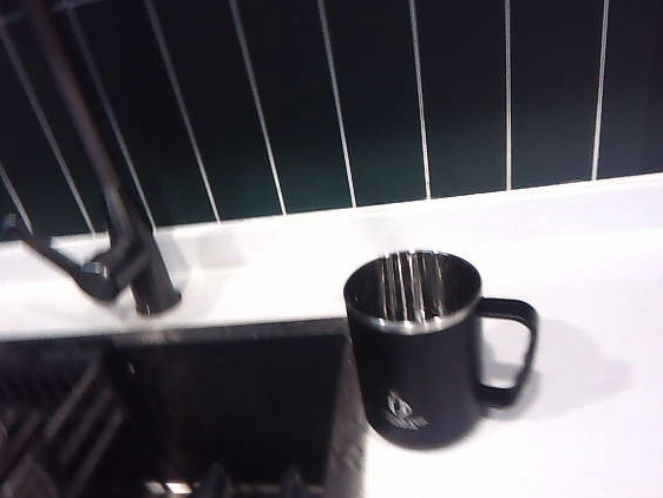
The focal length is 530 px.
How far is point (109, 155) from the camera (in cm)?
48.8
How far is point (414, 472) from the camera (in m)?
0.35
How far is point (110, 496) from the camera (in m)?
0.49
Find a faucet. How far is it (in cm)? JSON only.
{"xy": [131, 262], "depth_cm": 51.2}
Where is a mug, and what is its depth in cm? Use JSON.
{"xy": [417, 306], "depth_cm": 37.3}
